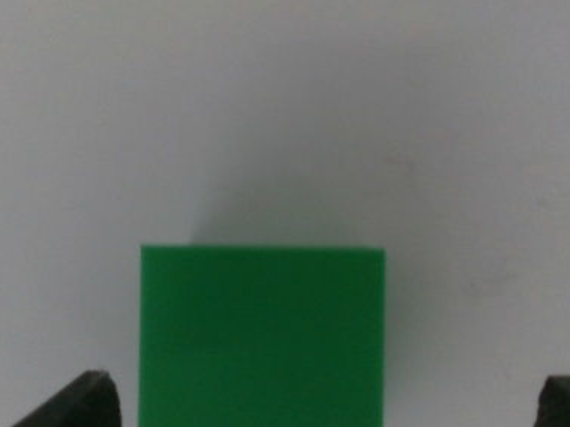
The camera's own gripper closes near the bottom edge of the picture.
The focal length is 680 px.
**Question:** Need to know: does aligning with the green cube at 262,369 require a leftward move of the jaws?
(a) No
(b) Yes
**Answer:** b

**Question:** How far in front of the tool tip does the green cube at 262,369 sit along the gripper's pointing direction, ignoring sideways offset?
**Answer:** 2.2 cm.

